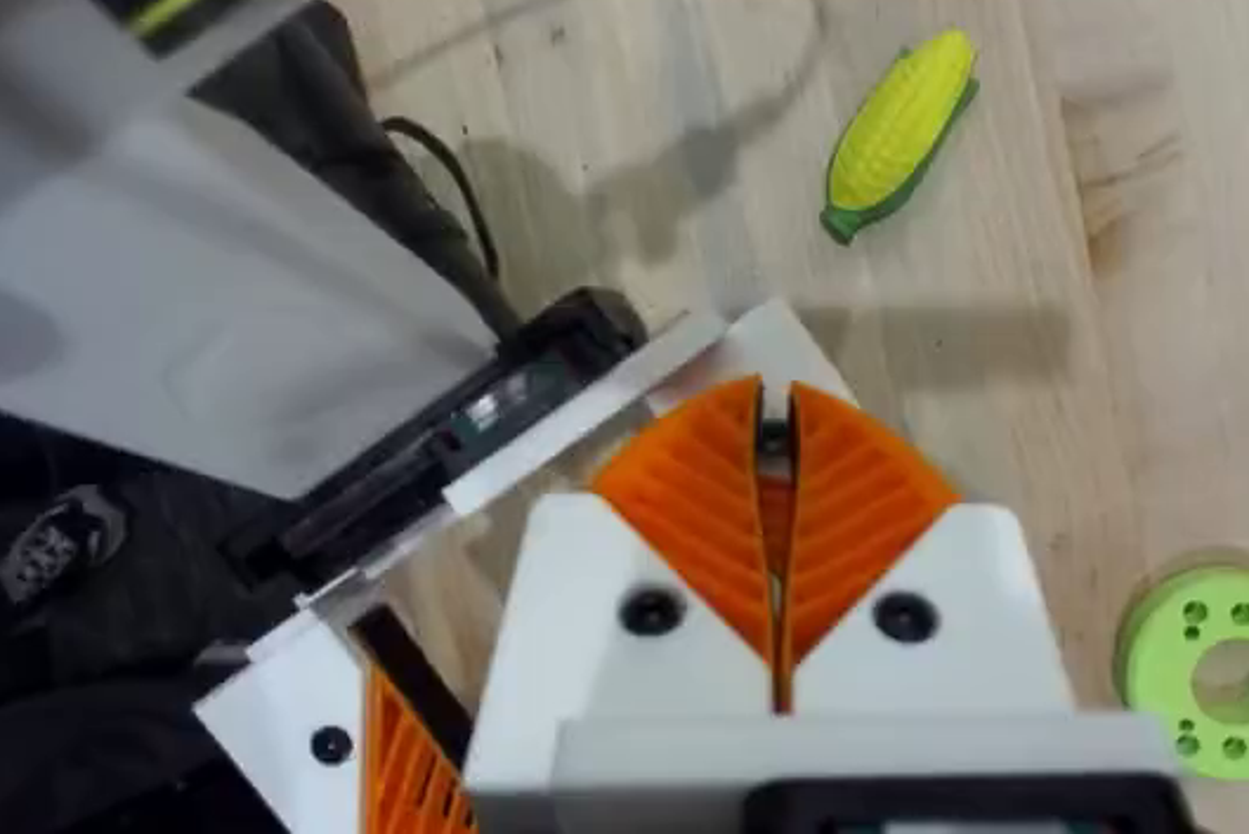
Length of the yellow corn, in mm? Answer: approx. 94 millimeters
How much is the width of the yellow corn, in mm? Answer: approx. 35 millimeters
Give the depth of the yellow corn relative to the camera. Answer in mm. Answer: approx. 333 millimeters
